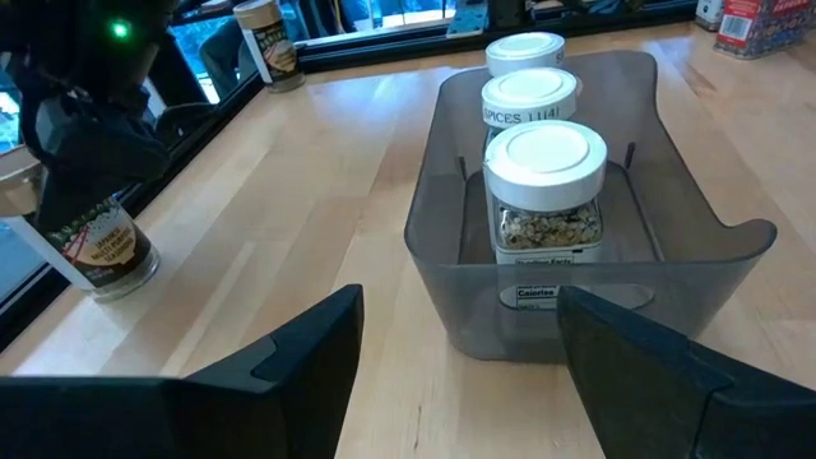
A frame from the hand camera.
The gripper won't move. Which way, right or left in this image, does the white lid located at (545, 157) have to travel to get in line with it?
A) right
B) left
B
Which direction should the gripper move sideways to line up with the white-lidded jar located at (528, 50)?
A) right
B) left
A
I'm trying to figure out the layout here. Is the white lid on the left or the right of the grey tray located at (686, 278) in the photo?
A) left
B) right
A
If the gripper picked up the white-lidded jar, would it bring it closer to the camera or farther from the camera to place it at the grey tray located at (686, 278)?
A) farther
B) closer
B
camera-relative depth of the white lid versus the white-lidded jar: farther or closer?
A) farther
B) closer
B
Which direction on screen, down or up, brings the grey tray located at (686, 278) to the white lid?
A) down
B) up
B
